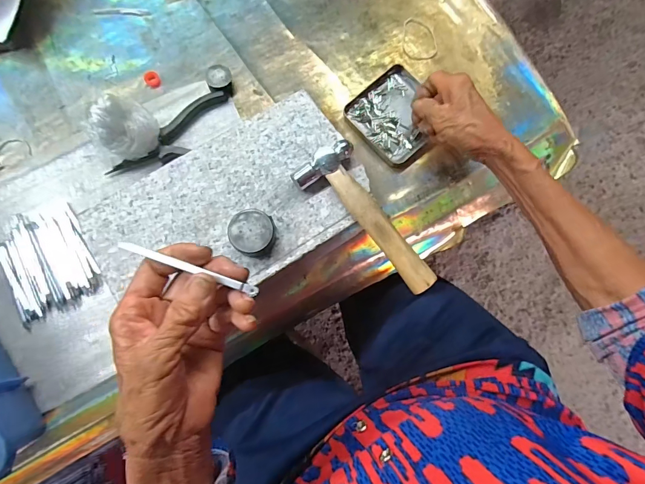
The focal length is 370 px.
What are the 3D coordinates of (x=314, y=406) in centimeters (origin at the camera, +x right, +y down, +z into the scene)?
(-0.9, 20.0, 44.7)

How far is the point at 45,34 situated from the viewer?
459 mm

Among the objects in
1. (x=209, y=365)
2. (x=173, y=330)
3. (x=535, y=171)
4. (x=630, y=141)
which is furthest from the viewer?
(x=630, y=141)

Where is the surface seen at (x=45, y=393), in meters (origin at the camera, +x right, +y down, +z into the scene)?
(-0.276, 0.151, 0.367)

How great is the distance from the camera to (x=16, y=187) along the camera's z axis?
0.41 meters

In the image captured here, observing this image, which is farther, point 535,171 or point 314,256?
point 314,256

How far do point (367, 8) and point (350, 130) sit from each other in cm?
17.6

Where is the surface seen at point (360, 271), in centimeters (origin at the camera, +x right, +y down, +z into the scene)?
(4.4, 3.4, 42.3)

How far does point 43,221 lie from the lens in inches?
15.50

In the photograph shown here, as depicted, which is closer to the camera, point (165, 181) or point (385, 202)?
point (165, 181)

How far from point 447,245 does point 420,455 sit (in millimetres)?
245

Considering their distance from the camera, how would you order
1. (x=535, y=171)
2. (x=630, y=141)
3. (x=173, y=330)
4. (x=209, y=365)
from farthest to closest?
(x=630, y=141) > (x=535, y=171) > (x=209, y=365) > (x=173, y=330)

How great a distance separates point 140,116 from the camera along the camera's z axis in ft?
1.29

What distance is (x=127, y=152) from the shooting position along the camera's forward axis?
1.269 feet

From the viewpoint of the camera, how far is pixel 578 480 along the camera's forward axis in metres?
0.21

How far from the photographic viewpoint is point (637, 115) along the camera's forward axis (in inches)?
42.55

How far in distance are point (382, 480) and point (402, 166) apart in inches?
12.24

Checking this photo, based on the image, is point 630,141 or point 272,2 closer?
point 272,2

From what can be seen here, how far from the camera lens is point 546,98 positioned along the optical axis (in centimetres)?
44.7

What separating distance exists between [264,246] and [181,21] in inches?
13.84

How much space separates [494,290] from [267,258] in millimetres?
797

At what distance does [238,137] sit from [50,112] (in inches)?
10.27

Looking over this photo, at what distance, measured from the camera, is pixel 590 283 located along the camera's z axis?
0.31 meters
